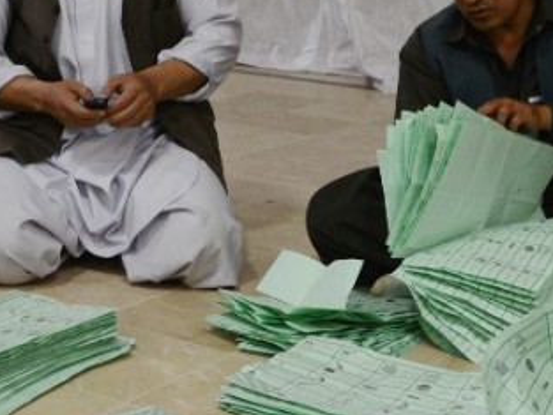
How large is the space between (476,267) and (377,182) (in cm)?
46

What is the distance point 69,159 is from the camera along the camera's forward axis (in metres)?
3.30

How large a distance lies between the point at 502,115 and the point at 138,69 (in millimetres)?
940

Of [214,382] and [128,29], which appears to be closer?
[214,382]

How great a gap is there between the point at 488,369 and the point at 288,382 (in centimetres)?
80

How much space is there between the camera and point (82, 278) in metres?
3.21

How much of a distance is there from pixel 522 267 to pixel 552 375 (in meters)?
0.69

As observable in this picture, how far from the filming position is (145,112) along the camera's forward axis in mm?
3163

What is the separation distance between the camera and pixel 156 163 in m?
3.29

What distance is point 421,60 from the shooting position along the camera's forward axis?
9.96ft

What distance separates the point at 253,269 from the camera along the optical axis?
3.31 metres

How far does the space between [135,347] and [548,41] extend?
1.03m

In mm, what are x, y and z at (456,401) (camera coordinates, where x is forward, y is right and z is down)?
(2424, 301, 327)

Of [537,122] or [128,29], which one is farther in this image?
[128,29]

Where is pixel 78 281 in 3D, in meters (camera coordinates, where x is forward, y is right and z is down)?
(3.19, -0.44, 0.17)

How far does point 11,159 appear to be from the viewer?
3.31 meters

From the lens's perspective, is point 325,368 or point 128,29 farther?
point 128,29

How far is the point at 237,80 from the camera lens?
19.0ft

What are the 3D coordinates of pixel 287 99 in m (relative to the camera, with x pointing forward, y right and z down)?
(5.41, 0.04, -0.40)

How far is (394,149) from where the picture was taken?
2784 millimetres

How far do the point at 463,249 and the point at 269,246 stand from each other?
0.82m
